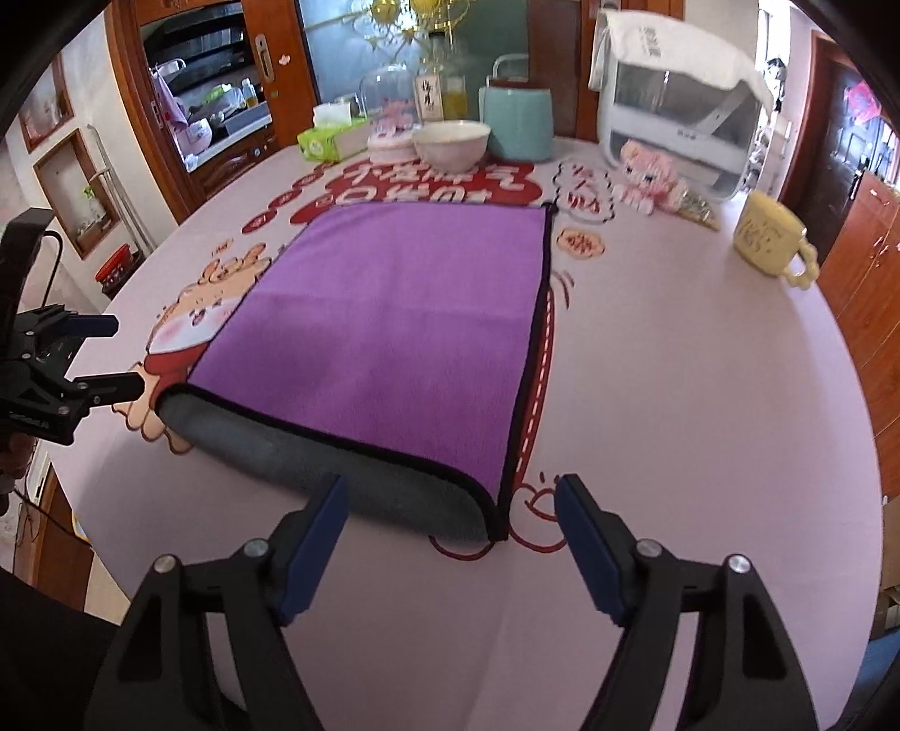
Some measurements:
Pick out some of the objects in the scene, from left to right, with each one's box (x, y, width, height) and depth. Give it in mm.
- purple cloth: [189, 202, 358, 298]; 256 mm
- wooden cabinet: [191, 125, 87, 74]; 1039 mm
- green tissue box: [298, 118, 72, 44]; 473 mm
- white bowl: [413, 120, 77, 53]; 365 mm
- teal canister: [479, 79, 75, 83]; 366 mm
- pink plush toy: [613, 141, 75, 74]; 310 mm

